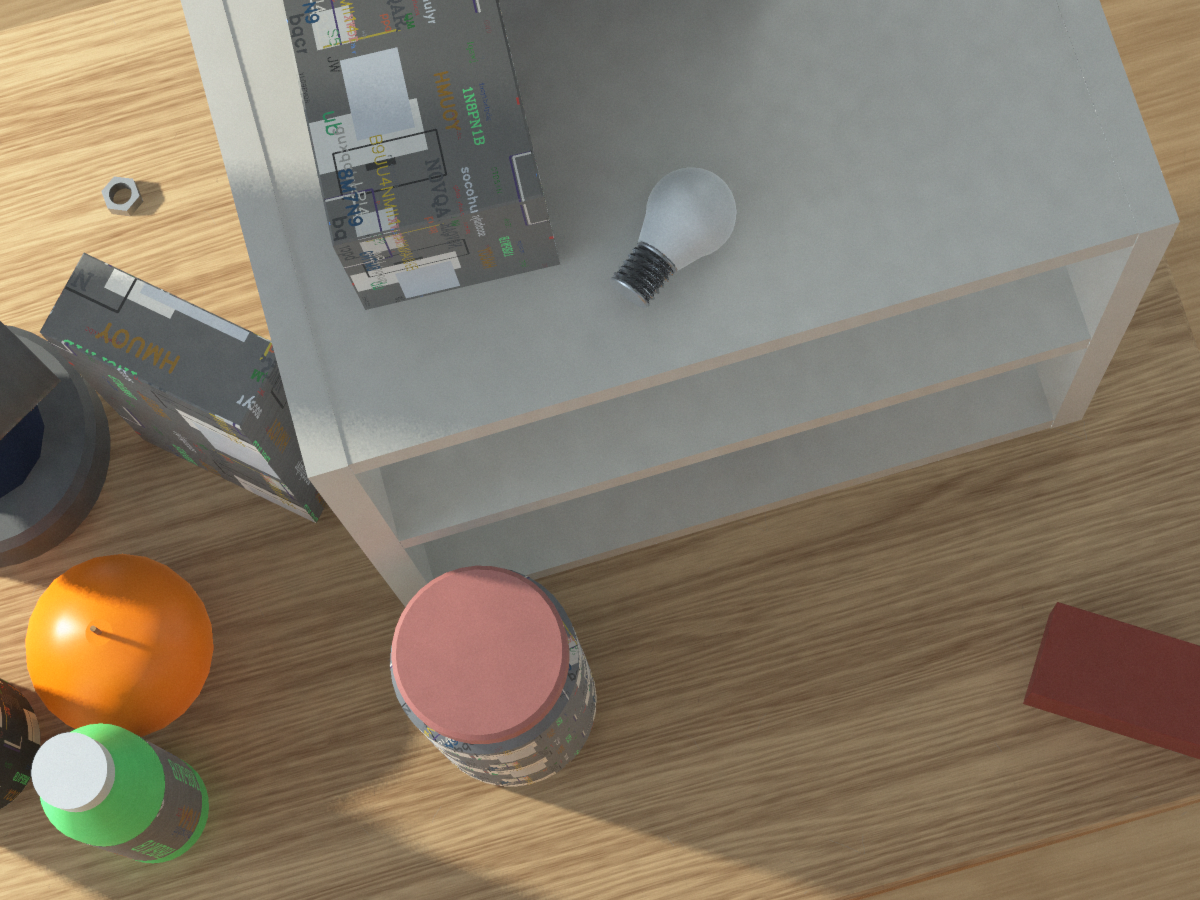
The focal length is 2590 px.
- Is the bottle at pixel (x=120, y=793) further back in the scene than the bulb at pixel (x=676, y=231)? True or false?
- True
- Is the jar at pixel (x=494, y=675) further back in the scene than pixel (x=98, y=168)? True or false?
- False
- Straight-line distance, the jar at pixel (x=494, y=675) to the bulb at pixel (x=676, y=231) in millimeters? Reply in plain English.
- Around 220 millimeters.
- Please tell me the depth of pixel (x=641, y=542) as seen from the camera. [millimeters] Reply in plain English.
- Its depth is about 1160 millimeters.
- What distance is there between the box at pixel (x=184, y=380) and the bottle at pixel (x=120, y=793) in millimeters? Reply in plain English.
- Just about 168 millimeters.
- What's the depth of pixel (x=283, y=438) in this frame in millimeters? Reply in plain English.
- It's 1071 millimeters away.
